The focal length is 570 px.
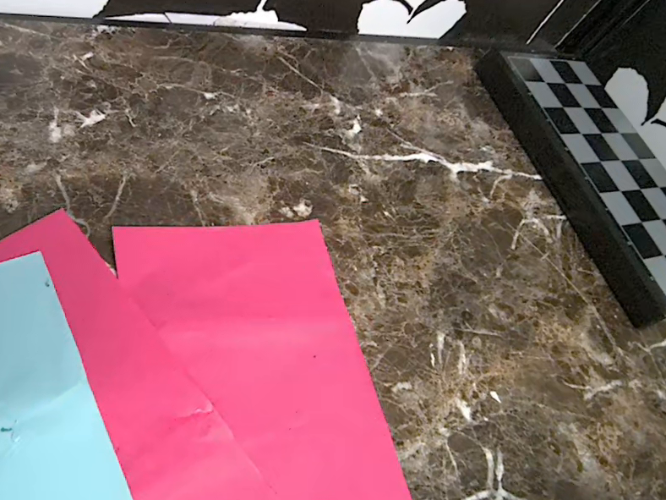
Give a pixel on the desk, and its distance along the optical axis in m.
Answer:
[584,436], 0.440 m

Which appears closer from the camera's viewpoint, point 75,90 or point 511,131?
point 75,90

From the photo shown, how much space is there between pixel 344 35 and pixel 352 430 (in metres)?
0.381

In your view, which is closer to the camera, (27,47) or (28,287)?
(28,287)

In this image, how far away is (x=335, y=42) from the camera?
0.540 meters

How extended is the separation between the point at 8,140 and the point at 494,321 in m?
0.362

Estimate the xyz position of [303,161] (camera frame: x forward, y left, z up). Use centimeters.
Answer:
(44.1, 2.6, 6.5)

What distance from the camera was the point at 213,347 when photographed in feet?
1.074

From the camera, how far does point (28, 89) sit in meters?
0.349

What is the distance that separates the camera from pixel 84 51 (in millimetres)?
388

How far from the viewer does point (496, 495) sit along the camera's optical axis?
37.8 cm

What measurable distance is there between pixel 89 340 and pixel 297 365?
12.4cm

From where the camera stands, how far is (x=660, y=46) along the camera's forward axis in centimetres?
73.9

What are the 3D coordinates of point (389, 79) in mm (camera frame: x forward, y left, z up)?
(551, -49, 153)

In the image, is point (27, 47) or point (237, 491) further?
point (27, 47)

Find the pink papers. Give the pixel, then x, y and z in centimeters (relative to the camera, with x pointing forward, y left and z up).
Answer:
(234,400), at (31.9, 5.8, -7.9)

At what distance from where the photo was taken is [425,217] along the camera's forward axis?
18.71 inches

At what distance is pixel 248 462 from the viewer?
306 mm

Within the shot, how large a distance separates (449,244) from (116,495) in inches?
12.08
